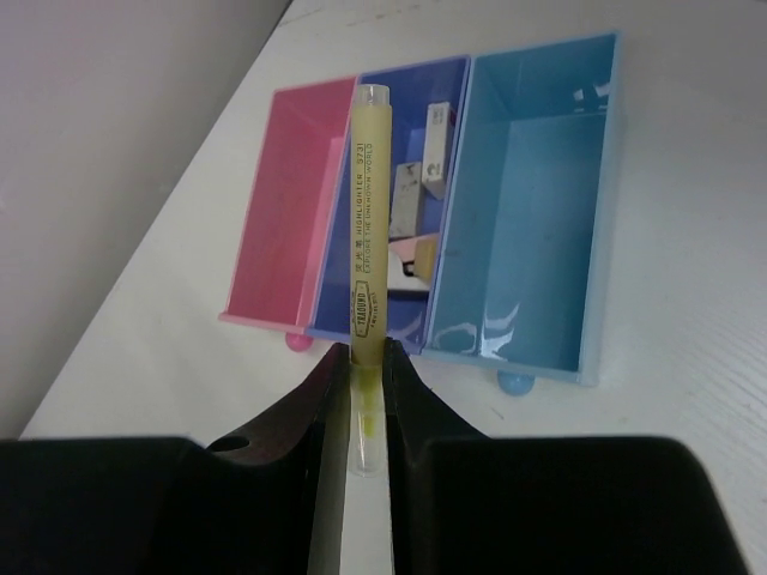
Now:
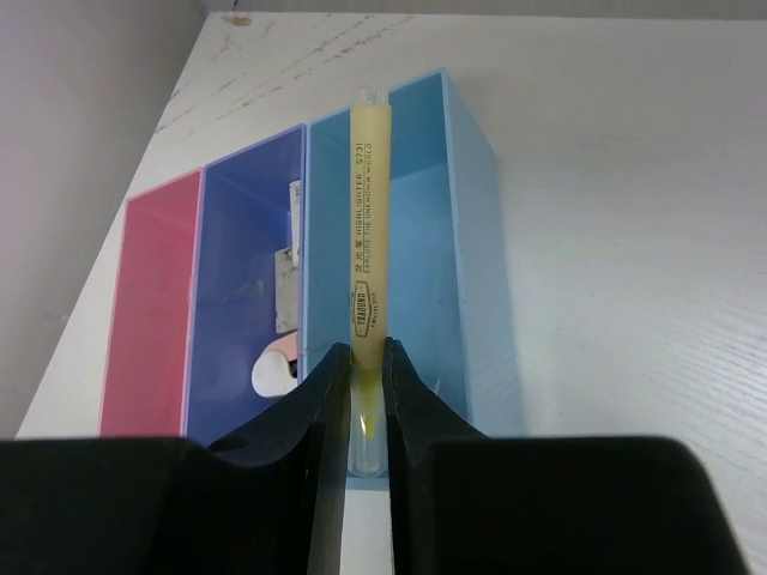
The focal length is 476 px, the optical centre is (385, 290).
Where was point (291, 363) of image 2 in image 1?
[406, 264]
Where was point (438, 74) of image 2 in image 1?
[611, 36]
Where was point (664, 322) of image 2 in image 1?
[745, 290]
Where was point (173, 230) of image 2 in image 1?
[304, 127]
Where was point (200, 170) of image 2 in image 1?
[354, 79]
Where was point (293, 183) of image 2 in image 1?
[431, 105]
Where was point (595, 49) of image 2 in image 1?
[749, 31]
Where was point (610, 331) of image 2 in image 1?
[695, 289]
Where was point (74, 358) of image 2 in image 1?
[178, 227]
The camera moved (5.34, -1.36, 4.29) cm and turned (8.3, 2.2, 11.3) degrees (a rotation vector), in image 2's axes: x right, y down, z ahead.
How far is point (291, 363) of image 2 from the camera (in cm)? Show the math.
Same point in image 1: (406, 264)
Lens distortion: small
Corrected for the turn = (406, 264) rotated by (-8.3, -2.2, -11.3) degrees = (389, 331)
Disparity in x = 389 − 291 = 98 px
Pixels from centre = 389 − 385 = 4 px
Depth = (focal length × move right − pixels from centre × move ahead) ÷ disparity = (476 × 5.34 − 4 × 4.29) ÷ 98 = (2541.84 − 17.16) ÷ 98 = 2524.68 ÷ 98 = 25.8 cm
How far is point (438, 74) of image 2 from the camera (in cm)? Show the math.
Same point in image 1: (611, 36)
Lens distortion: small
Corrected for the turn = (611, 36) rotated by (-8.3, -2.2, -11.3) degrees = (532, 88)
Disparity in x = 532 − 438 = 94 px
Pixels from centre = 532 − 385 = 147 px
Depth = (focal length × move right − pixels from centre × move ahead) ÷ disparity = (476 × 5.34 − 147 × 4.29) ÷ 94 = (2541.84 − 630.63) ÷ 94 = 1911.21 ÷ 94 = 20.3 cm
